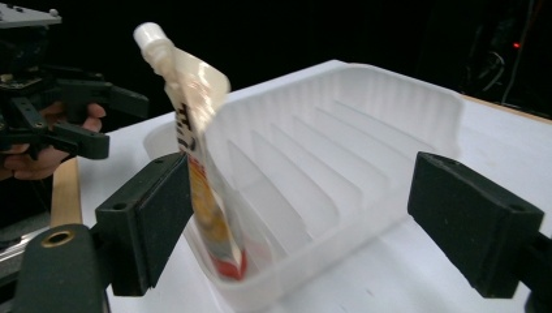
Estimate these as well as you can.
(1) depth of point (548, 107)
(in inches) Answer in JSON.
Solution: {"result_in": 52.9}
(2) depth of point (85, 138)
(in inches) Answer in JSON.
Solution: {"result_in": 8.8}
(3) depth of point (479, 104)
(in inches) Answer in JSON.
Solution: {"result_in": 15.5}
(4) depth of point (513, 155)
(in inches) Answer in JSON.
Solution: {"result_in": 11.7}
